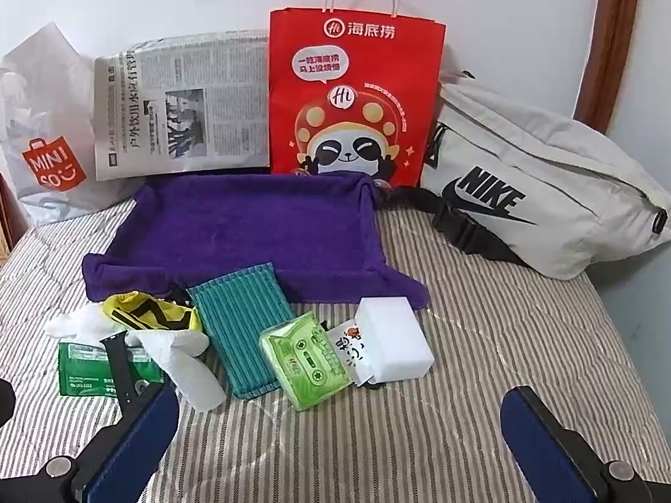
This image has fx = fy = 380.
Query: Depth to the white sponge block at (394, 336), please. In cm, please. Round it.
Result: About 34 centimeters.
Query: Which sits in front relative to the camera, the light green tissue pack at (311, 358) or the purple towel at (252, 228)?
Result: The light green tissue pack.
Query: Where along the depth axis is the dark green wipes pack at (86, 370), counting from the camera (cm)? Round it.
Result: About 30 centimeters.
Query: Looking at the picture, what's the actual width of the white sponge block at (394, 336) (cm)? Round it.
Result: About 6 centimeters.
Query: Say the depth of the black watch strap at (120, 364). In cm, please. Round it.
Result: About 30 centimeters.
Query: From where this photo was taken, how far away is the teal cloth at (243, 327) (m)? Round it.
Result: About 0.34 meters.
